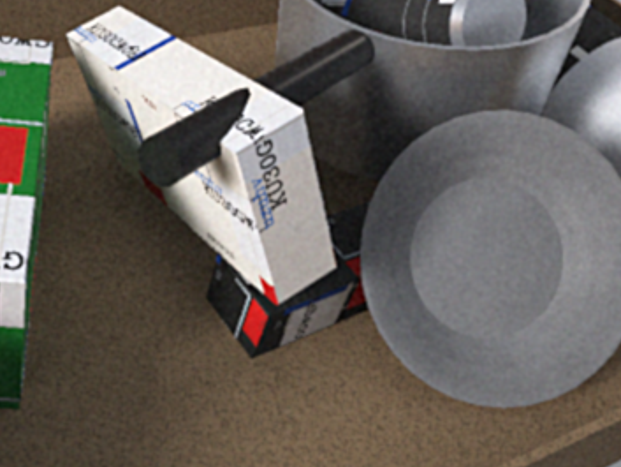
the point at 452,187 depth:
46.7 centimeters
the pot at 389,67 depth value:
45.4 centimeters
the point at 9,166 z distance from camera:
35.1 centimeters
depth of the plate at 502,258:
47.3 centimeters
